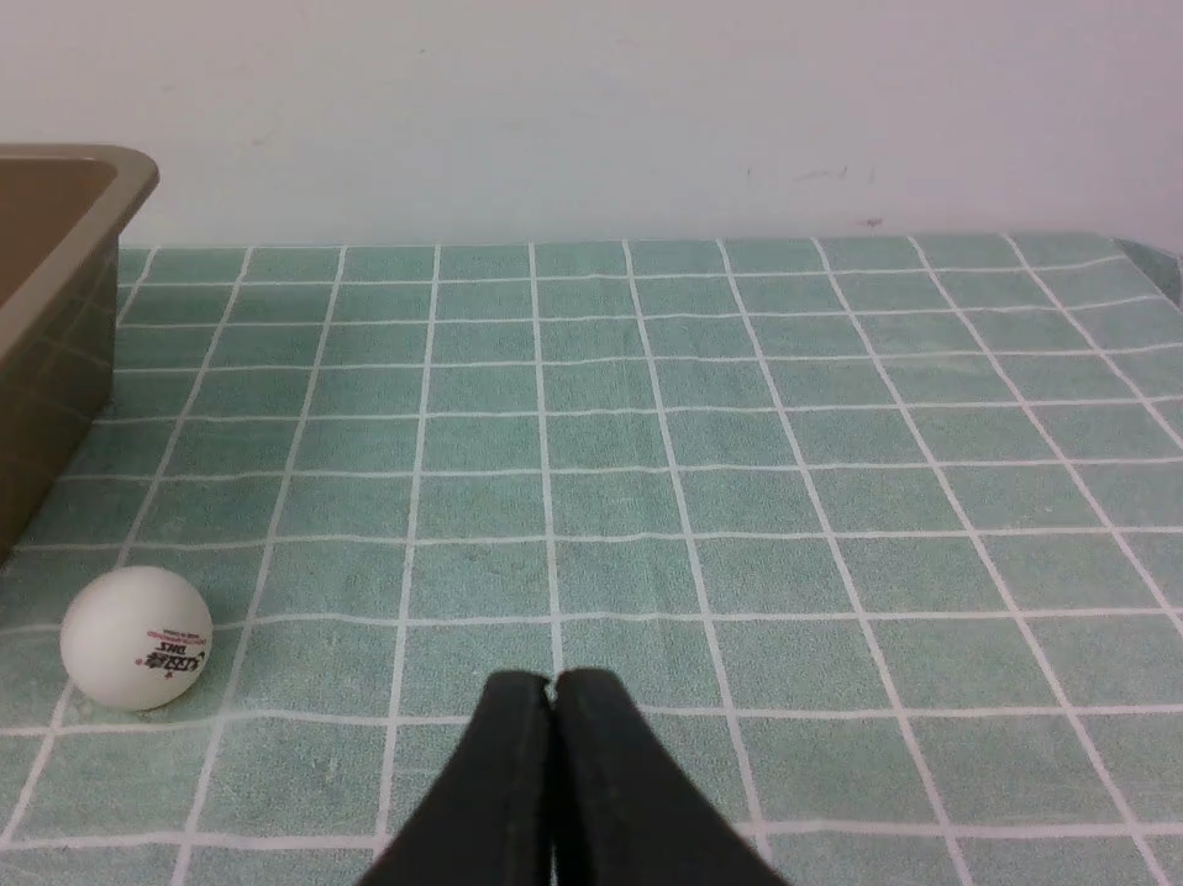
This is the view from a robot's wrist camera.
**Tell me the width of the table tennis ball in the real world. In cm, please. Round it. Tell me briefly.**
Something like 4 centimetres.

